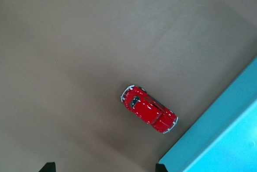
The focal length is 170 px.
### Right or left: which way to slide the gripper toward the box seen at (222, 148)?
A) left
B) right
B

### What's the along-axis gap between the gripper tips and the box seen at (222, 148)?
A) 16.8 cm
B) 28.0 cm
A

